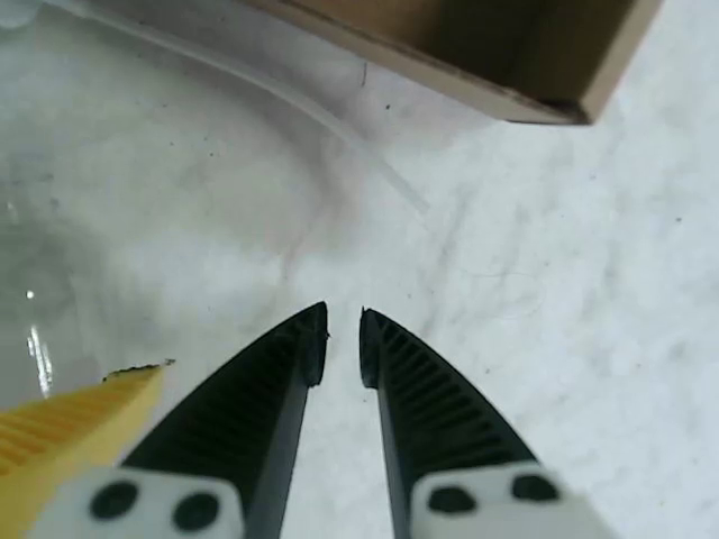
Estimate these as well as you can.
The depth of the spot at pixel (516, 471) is 8.0 cm.
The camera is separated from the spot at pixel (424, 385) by 10.8 cm.
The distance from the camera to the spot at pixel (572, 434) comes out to 16.1 cm.
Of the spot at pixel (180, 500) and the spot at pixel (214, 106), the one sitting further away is the spot at pixel (214, 106).
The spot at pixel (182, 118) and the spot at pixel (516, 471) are 12.1 cm apart.
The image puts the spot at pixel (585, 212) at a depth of 14.5 cm.
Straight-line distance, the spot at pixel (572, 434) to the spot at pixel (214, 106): 14.6 cm.
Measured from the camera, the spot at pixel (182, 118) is 14.1 cm away.
